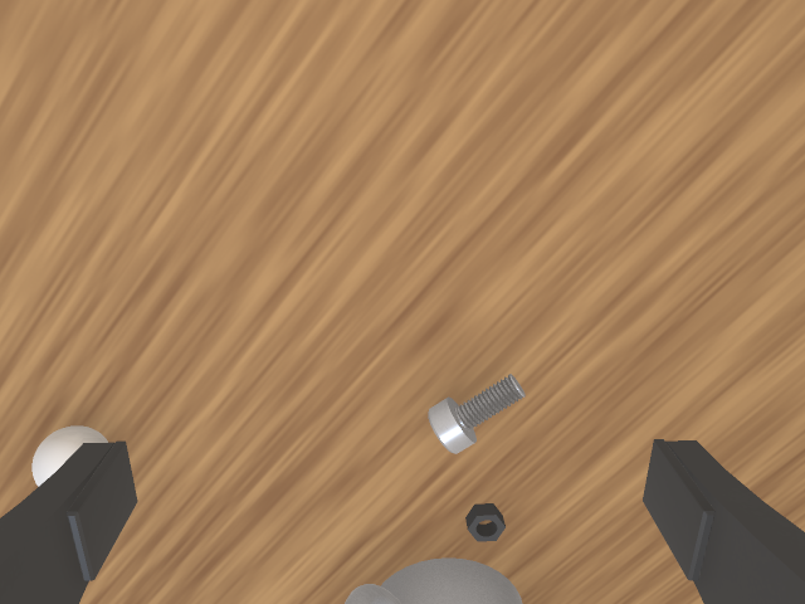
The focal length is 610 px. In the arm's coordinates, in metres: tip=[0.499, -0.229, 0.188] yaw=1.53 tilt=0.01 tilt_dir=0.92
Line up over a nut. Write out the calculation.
Nut: pixel (487, 529)
Spot straight below the gripper: (385, 261)
Offset right in the picture ≈ 0.050 m
Offset up in the picture ≈ -0.139 m
Picture right, in the arm's axes = (cos(yaw), sin(yaw)) = (cos(1.53), sin(1.53)) = (0.041, 0.999)
Picture up, in the arm's axes = (-sin(yaw), cos(yaw)) = (-0.999, 0.041)
Move = offset right × picture right + offset up × picture up = 0.050 × (0.041, 0.999) + (-0.139) × (-0.999, 0.041) = (0.141, 0.044) m
Target = tip + move = (0.499, -0.229) + (0.141, 0.044) = (0.640, -0.185) m
Distance to move = √(0.141² + 0.044²) = 0.148 m
Lined up before the move (within 0.02 m)? 0.148 ≥ 0.02, so no
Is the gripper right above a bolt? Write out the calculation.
Bolt: pixel (472, 413)
Spot straight below the gripper: (385, 261)
Offset right in the picture ≈ 0.037 m
Offset up in the picture ≈ -0.065 m
Picture right, in the arm's axes = (cos(yaw), sin(yaw)) = (cos(1.53), sin(1.53)) = (0.041, 0.999)
Picture up, in the arm's axes = (-sin(yaw), cos(yaw)) = (-0.999, 0.041)
Move = offset right × picture right + offset up × picture up = 0.037 × (0.041, 0.999) + (-0.065) × (-0.999, 0.041) = (0.066, 0.034) m
Target = tip + move = (0.499, -0.229) + (0.066, 0.034) = (0.565, -0.195) m
Distance to move = √(0.066² + 0.034²) = 0.074 m
Lined up (within 0.02 m)? 0.074 ≥ 0.02, so no
